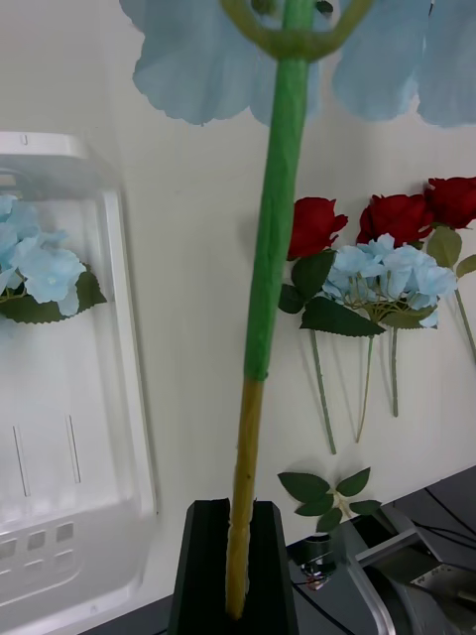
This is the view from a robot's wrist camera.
Tell me which of the spot at (416, 470) and the spot at (315, 307) sits nearer to the lens. -> The closer one is the spot at (315, 307).
What's the z-distance of the spot at (400, 239) from the camera? (Unit: cm) -> About 47.3 centimeters from the camera.
Tell me the distance from the viewpoint to the spot at (394, 520). (Unit: cm) -> The camera is 85.9 centimeters from the spot at (394, 520).
